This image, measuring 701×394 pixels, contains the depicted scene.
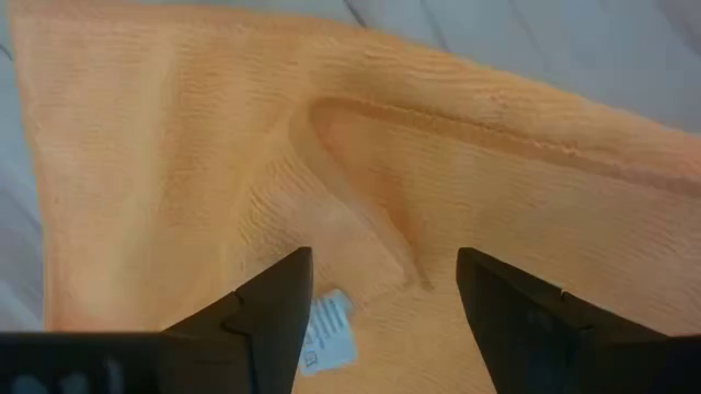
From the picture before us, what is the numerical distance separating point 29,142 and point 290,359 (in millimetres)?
129

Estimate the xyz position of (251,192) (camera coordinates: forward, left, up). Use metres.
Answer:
(0.120, 0.034, 0.002)

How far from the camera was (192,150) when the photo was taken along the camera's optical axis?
0.403 feet

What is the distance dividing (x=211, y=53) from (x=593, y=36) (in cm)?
11.5

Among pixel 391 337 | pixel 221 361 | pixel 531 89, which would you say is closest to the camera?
pixel 221 361

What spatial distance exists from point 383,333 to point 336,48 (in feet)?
0.32

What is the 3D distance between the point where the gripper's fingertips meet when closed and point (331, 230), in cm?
2.2

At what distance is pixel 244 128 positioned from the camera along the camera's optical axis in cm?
11.9

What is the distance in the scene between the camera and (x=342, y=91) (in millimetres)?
111

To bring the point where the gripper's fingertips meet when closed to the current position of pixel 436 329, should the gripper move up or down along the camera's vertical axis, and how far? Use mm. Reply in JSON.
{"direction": "down", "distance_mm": 28}

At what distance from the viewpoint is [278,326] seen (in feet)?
0.24

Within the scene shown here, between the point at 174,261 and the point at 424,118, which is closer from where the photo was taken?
the point at 424,118

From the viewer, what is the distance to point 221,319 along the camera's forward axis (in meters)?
0.06

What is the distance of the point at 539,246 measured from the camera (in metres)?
0.12

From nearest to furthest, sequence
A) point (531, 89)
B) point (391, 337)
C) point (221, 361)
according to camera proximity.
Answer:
point (221, 361), point (531, 89), point (391, 337)

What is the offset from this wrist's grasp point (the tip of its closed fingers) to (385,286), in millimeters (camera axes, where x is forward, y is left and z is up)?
(14, -1, -12)

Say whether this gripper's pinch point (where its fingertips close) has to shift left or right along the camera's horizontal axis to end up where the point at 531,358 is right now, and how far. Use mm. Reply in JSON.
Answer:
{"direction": "right", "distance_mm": 25}

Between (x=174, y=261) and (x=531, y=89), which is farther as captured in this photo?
(x=174, y=261)

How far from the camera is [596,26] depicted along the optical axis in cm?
10.1

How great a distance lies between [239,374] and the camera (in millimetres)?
55

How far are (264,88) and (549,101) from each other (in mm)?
88

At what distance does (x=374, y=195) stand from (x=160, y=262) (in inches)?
3.44

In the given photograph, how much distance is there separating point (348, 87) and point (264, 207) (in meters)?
0.05

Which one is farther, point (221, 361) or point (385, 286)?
point (385, 286)

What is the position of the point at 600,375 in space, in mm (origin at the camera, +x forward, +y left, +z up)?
(53, -38, -27)

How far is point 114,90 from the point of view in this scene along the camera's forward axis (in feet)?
0.40

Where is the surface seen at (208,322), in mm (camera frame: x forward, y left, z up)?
(61, 25, -21)
